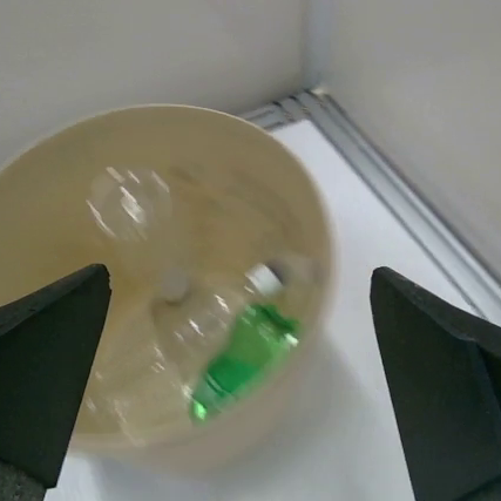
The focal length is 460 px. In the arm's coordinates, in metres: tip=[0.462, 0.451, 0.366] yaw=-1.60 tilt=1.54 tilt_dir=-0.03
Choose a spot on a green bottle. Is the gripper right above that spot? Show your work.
Green bottle: at (264, 337)
Spot straight below the gripper: (253, 469)
Offset right in the picture ≈ 0.010 m
Offset up in the picture ≈ 0.078 m
Picture right, in the arm's axes = (cos(yaw), sin(yaw)) = (cos(-1.60), sin(-1.60)) = (-0.029, -1.000)
Picture up, in the arm's axes = (-sin(yaw), cos(yaw)) = (1.000, -0.029)
Move = offset right × picture right + offset up × picture up = 0.010 × (-0.029, -1.000) + 0.078 × (1.000, -0.029) = (0.078, -0.012) m
Target = tip + move = (0.462, 0.451) + (0.078, -0.012) = (0.540, 0.439) m
Distance to move = √(0.078² + (-0.012)²) = 0.079 m
Lined up (within 0.02 m)? 0.079 ≥ 0.02, so no
